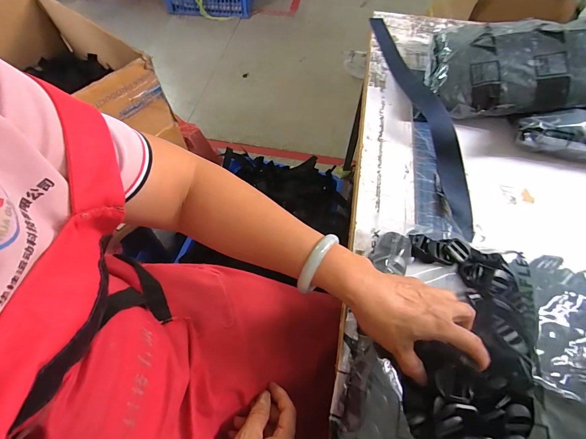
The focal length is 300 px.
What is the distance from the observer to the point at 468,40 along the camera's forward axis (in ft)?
1.853

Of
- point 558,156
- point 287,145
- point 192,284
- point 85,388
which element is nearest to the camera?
point 85,388

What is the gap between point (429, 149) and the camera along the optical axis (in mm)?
523

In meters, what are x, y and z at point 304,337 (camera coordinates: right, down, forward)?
(0.016, 0.165, 0.422)

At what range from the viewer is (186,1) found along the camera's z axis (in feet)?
6.679

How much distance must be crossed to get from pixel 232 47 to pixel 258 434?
2.113 metres

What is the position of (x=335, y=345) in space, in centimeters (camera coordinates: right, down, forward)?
(6.1, 18.1, 43.6)

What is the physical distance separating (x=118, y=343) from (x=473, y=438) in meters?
0.329

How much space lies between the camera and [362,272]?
30.2 cm

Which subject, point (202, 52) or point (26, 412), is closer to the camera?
point (26, 412)

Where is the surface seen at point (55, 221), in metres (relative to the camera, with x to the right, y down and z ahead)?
(-0.161, 0.001, 0.206)

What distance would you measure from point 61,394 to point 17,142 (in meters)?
0.171

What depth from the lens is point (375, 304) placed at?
0.287 metres

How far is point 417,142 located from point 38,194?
52.2 centimetres

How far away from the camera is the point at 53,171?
194 millimetres

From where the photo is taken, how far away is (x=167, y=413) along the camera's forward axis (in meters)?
0.275

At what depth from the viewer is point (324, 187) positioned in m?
1.041

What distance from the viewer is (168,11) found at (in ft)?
6.831

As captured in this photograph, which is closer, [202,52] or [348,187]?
[348,187]

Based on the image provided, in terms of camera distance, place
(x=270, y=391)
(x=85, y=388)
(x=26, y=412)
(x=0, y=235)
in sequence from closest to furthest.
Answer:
(x=0, y=235), (x=26, y=412), (x=85, y=388), (x=270, y=391)

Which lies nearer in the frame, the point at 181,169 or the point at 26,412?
the point at 26,412

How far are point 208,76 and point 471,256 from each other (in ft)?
5.999

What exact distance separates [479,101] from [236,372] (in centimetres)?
56.6
